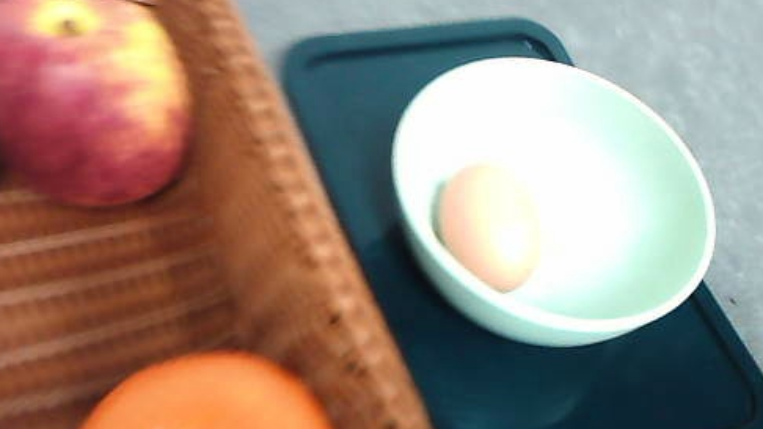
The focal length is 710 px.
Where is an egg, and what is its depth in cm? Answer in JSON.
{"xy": [487, 217], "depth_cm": 31.7}
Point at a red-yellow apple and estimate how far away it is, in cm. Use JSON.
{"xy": [74, 79], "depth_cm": 23.5}
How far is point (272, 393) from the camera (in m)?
0.212
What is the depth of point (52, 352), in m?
0.260
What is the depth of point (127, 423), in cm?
19.9
